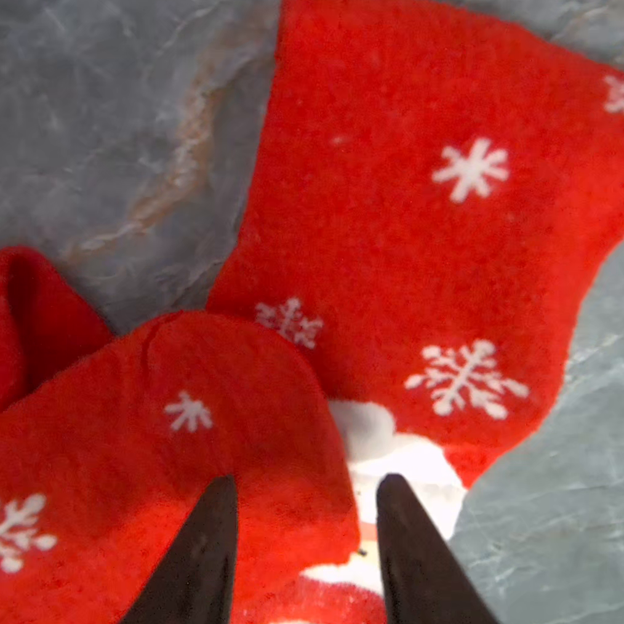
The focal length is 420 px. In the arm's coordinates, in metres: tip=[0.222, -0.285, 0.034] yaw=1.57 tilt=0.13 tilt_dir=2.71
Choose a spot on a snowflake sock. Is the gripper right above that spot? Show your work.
Snowflake sock: at (16, 543)
Spot straight below the gripper: (299, 500)
Error right in the image ≈ -0.058 m
Error up in the image ≈ 0.001 m
Image right, in the arm's axes = (cos(yaw), sin(yaw)) = (cos(1.57), sin(1.57)) = (0.001, 1.000)
Image up, in the arm's axes = (-sin(yaw), cos(yaw)) = (-1.000, 0.001)
Move = error right × image right + error up × image up = -0.058 × (0.001, 1.000) + 0.001 × (-1.000, 0.001) = (-0.001, -0.058) m
New position = tip + move = (0.222, -0.285) + (-0.001, -0.058) = (0.221, -0.343) m
Distance to move = √((-0.001)² + (-0.058)²) = 0.058 m
Lined up (within 0.02 m)? 0.058 ≥ 0.02, so no
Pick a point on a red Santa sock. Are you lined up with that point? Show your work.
Red Santa sock: at (463, 161)
Spot straight below the gripper: (299, 500)
Error right in the image ≈ 0.029 m
Error up in the image ≈ 0.070 m
Image right, in the arm's axes = (cos(yaw), sin(yaw)) = (cos(1.57), sin(1.57)) = (0.001, 1.000)
Image up, in the arm's axes = (-sin(yaw), cos(yaw)) = (-1.000, 0.001)
Move = error right × image right + error up × image up = 0.029 × (0.001, 1.000) + 0.070 × (-1.000, 0.001) = (-0.070, 0.029) m
New position = tip + move = (0.222, -0.285) + (-0.070, 0.029) = (0.152, -0.256) m
Distance to move = √((-0.070)² + 0.029²) = 0.076 m
Lined up (within 0.02 m)? 0.076 ≥ 0.02, so no
